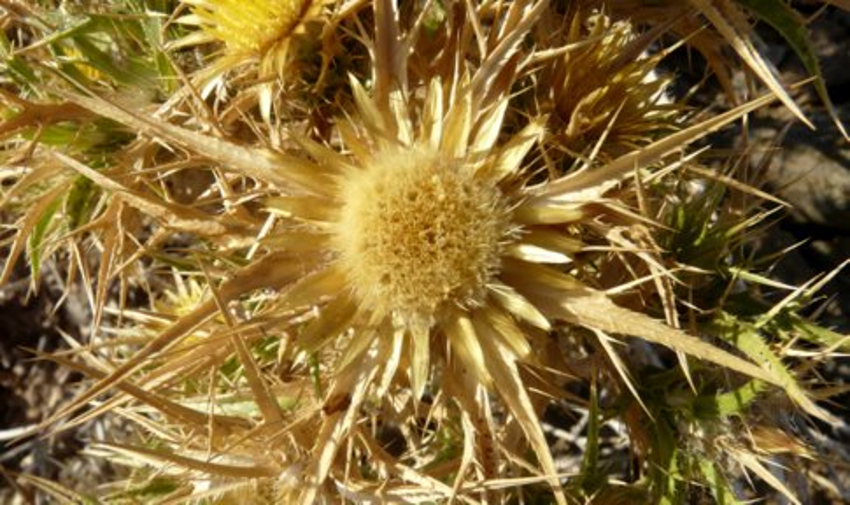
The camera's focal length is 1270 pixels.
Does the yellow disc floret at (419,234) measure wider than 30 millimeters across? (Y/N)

N

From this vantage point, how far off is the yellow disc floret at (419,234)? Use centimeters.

approximately 14.3 centimeters

